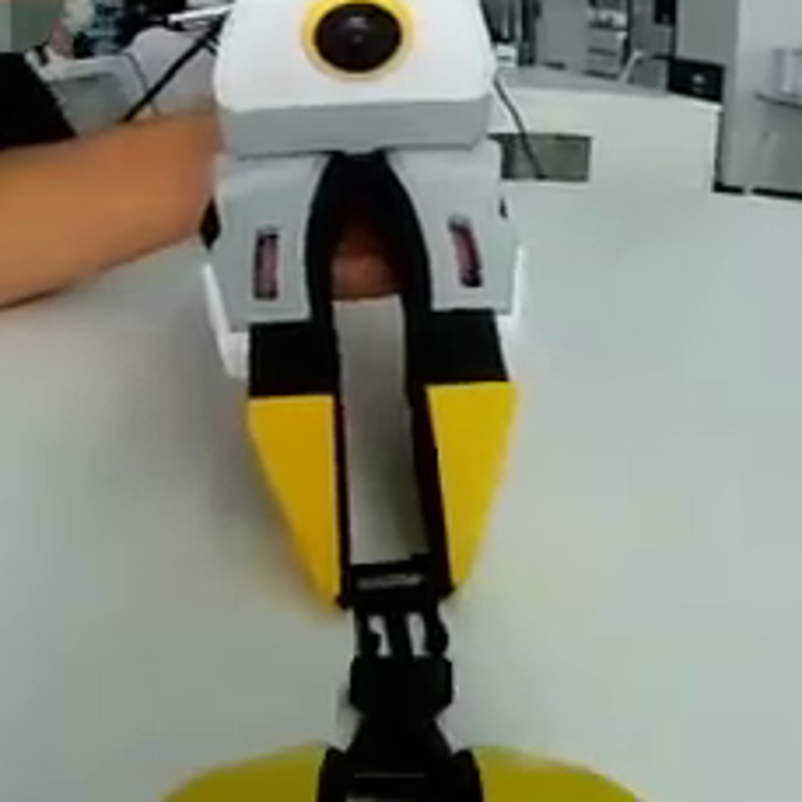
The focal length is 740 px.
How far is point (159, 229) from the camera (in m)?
0.34
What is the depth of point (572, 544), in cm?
19.5
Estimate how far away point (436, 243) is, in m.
0.19
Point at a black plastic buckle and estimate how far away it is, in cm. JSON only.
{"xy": [397, 681], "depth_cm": 15.0}
